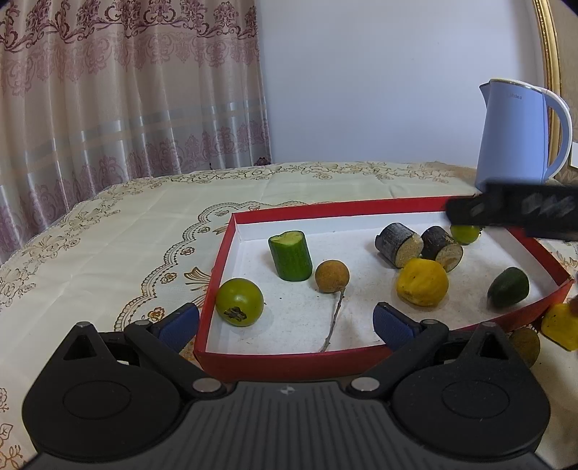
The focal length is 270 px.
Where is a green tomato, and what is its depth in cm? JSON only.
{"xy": [239, 302], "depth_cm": 17.7}
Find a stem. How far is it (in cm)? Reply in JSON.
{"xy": [333, 321], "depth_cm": 18.9}
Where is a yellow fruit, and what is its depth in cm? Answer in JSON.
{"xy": [422, 282], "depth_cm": 18.8}
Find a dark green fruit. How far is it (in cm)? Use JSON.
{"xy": [508, 287], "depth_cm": 16.0}
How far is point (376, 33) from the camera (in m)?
0.83
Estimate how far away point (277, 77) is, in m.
1.12
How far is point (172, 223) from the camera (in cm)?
37.1
